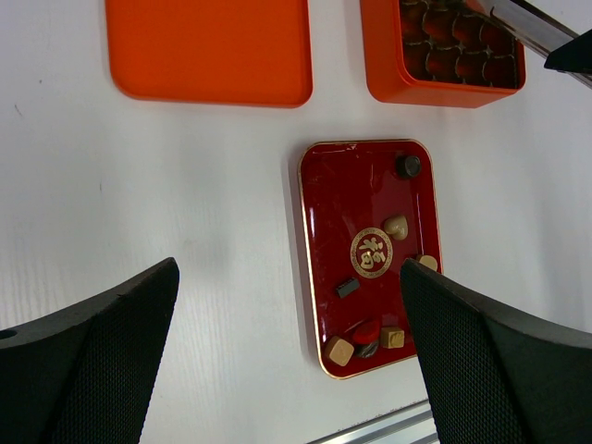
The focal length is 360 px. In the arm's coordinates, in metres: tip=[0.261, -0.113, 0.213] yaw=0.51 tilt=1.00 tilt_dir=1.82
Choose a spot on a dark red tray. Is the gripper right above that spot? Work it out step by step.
Dark red tray: pixel (342, 203)
Going straight down, the gripper lands at: (208, 257)
Gap right in the image ≈ 0.138 m
Gap up in the image ≈ 0.056 m
Image right, in the arm's axes = (cos(yaw), sin(yaw)) = (cos(0.51), sin(0.51)) = (0.873, 0.488)
Image up, in the arm's axes = (-sin(yaw), cos(yaw)) = (-0.488, 0.873)
Move = gap right × image right + gap up × image up = 0.138 × (0.873, 0.488) + 0.056 × (-0.488, 0.873) = (0.093, 0.116) m
New position = tip + move = (0.261, -0.113) + (0.093, 0.116) = (0.354, 0.003) m
Distance to move = √(0.093² + 0.116²) = 0.149 m
Lined up (within 0.02 m)? 0.149 ≥ 0.02, so no
